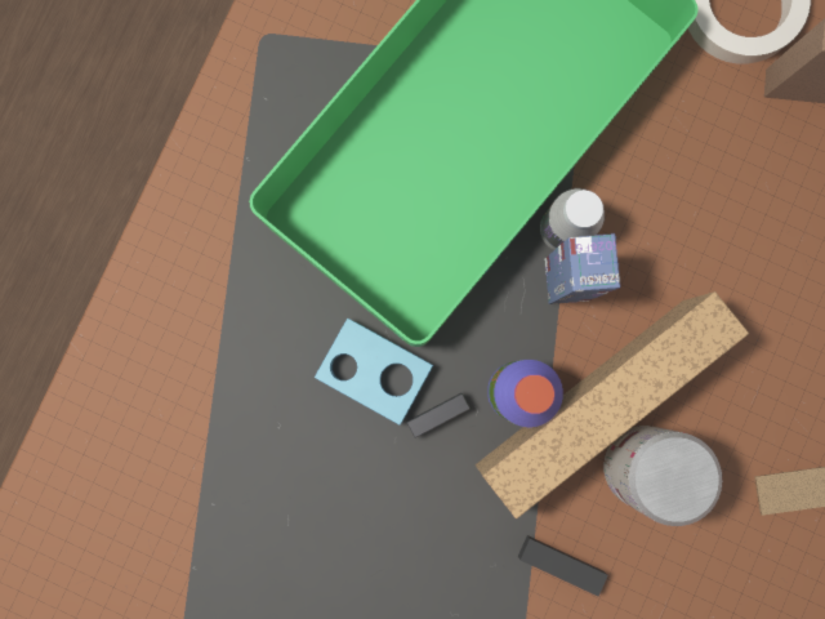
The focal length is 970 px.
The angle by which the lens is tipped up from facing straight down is 4°.
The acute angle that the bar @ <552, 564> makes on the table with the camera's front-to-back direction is 64°.
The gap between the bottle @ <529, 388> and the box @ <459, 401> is 1.9 centimeters.
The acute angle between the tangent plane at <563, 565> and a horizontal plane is 1°.
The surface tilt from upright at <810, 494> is 90°.
